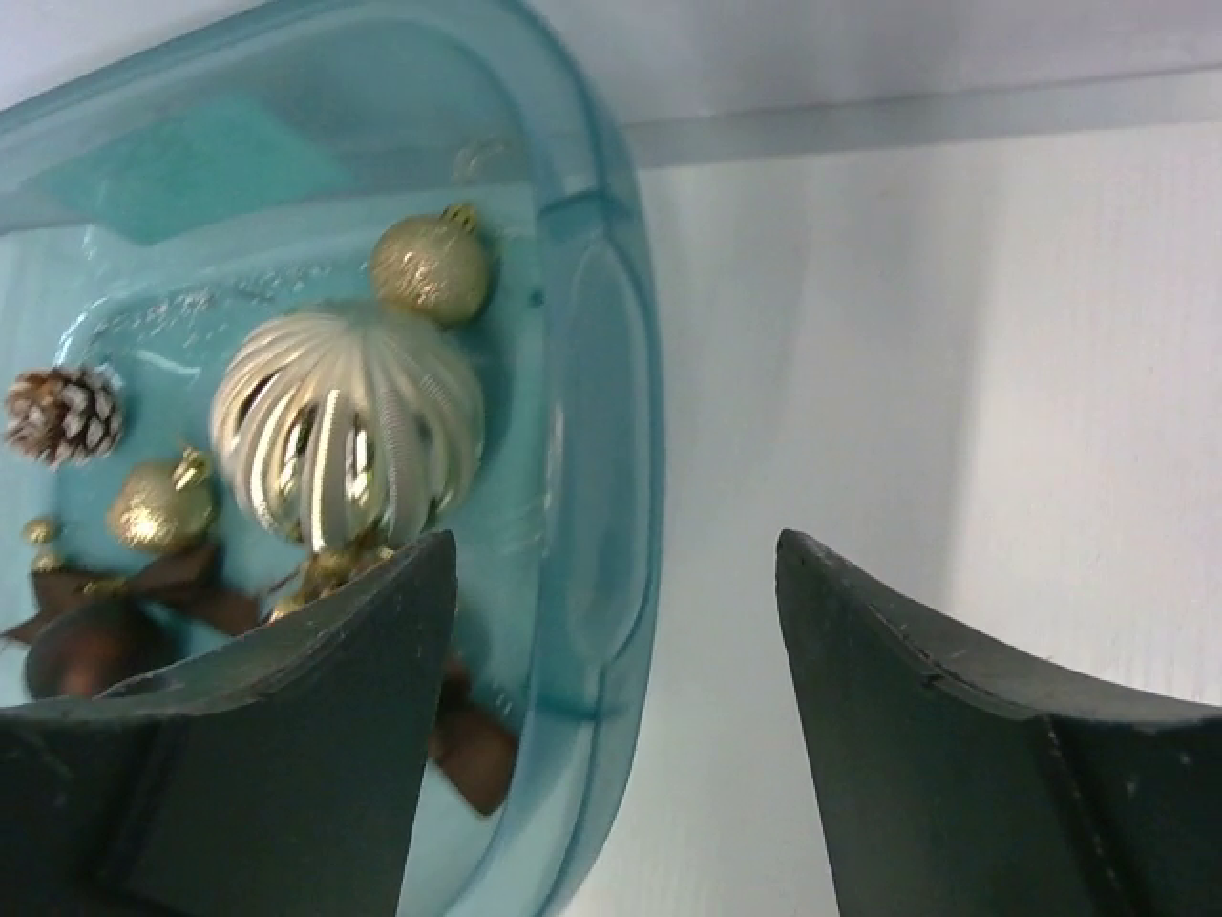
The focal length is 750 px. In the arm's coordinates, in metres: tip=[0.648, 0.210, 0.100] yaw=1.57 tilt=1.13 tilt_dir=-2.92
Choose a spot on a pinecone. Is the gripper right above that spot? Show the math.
Pinecone: pixel (65, 415)
Spot straight below the gripper: (613, 548)
Offset right in the image ≈ -0.268 m
Offset up in the image ≈ 0.066 m
Image right, in the arm's axes = (cos(yaw), sin(yaw)) = (cos(1.57), sin(1.57)) = (0.001, 1.000)
Image up, in the arm's axes = (-sin(yaw), cos(yaw)) = (-1.000, 0.001)
Move = offset right * image right + offset up * image up = -0.268 * (0.001, 1.000) + 0.066 * (-1.000, 0.001) = (-0.066, -0.268) m
New position = tip + move = (0.648, 0.210) + (-0.066, -0.268) = (0.582, -0.058) m
Distance to move = sqrt((-0.066)^2 + (-0.268)^2) = 0.276 m
Lined up (within 0.02 m)? 0.276 >= 0.02, so no
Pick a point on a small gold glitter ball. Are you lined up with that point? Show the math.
Small gold glitter ball: pixel (430, 268)
Spot straight below the gripper: (613, 548)
Offset right in the image ≈ -0.083 m
Offset up in the image ≈ 0.094 m
Image right, in the arm's axes = (cos(yaw), sin(yaw)) = (cos(1.57), sin(1.57)) = (0.001, 1.000)
Image up, in the arm's axes = (-sin(yaw), cos(yaw)) = (-1.000, 0.001)
Move = offset right * image right + offset up * image up = -0.083 * (0.001, 1.000) + 0.094 * (-1.000, 0.001) = (-0.094, -0.083) m
New position = tip + move = (0.648, 0.210) + (-0.094, -0.083) = (0.554, 0.127) m
Distance to move = sqrt((-0.094)^2 + (-0.083)^2) = 0.125 m
Lined up (within 0.02 m)? 0.125 >= 0.02, so no
